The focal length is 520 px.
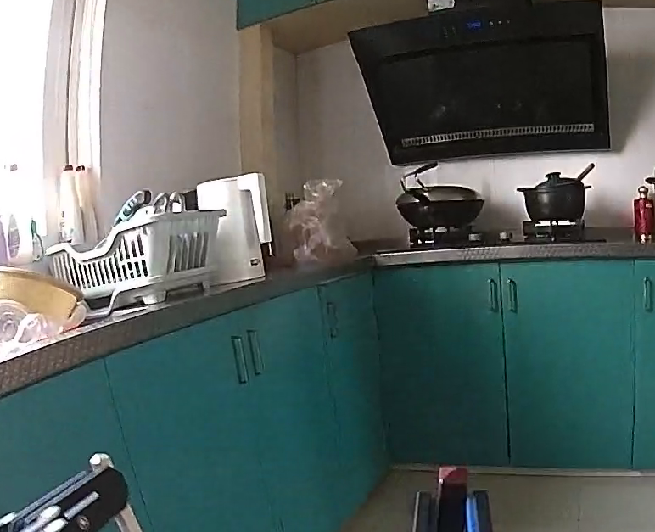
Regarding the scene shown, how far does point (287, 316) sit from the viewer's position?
4.229ft

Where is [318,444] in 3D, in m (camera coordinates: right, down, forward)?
(-0.033, 0.471, 1.348)

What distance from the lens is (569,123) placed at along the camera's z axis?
1.820 metres

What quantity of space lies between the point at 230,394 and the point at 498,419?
99.7 cm

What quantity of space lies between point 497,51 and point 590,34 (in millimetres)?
344

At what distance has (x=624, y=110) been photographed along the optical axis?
1822 millimetres

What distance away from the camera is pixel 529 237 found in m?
1.769

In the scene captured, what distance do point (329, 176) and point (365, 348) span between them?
96.8cm

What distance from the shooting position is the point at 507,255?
5.140ft

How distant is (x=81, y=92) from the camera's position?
4.804ft

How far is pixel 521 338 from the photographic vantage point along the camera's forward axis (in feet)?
5.151

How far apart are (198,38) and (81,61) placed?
526 millimetres

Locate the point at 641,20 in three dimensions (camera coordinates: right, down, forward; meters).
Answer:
(1.202, -1.119, 1.750)

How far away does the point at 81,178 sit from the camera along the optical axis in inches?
56.28

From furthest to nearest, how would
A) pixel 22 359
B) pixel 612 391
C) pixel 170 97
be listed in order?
1. pixel 170 97
2. pixel 612 391
3. pixel 22 359

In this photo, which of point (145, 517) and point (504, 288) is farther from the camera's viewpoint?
point (504, 288)

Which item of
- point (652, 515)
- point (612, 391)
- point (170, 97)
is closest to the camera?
point (652, 515)

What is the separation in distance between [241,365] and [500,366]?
91.1 cm

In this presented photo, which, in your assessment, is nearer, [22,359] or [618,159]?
[22,359]

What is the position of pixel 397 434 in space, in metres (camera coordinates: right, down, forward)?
(0.243, 0.602, 1.793)

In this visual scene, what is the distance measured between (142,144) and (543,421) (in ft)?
5.278

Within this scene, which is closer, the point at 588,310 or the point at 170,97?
the point at 588,310

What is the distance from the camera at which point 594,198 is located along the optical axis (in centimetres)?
189.8
